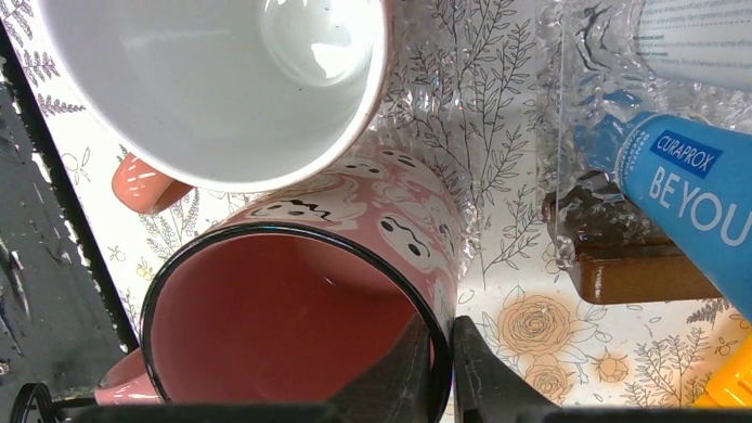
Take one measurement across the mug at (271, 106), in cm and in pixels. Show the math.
Actual size ≈ 7.3 cm
Edges: (87, 106), (377, 106)
Size in the image = 377 - 87 = 290 px
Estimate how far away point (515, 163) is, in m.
0.226
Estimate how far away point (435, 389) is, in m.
0.127
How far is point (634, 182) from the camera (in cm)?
15.7
